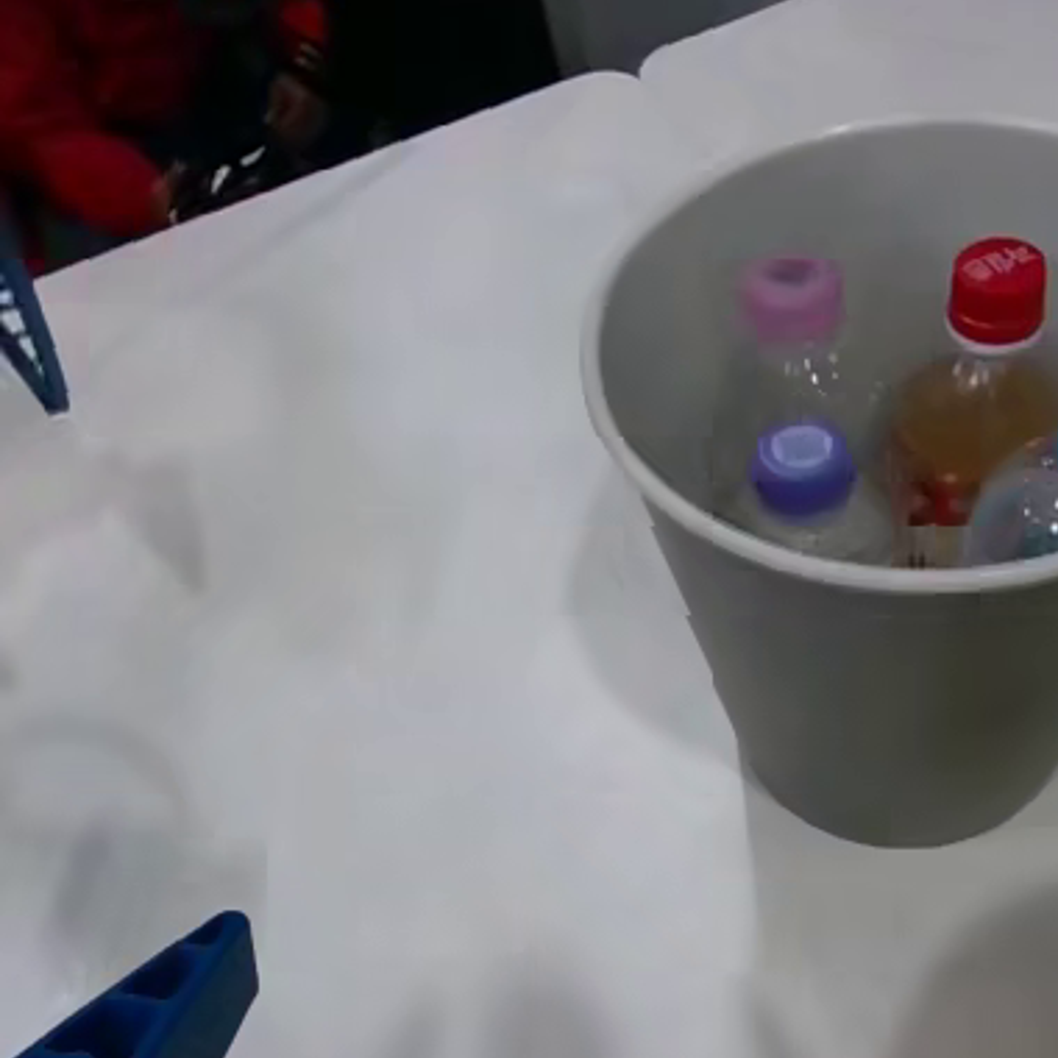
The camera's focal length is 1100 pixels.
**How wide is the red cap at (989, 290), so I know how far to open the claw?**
That'd be about 2.8 cm.

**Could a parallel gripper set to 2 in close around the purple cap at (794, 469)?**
yep

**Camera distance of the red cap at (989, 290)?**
About 34.9 cm.

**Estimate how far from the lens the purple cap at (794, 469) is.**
Roughly 33.1 cm from the viewpoint.

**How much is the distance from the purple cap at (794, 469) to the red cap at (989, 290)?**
Estimated: 9.0 cm.

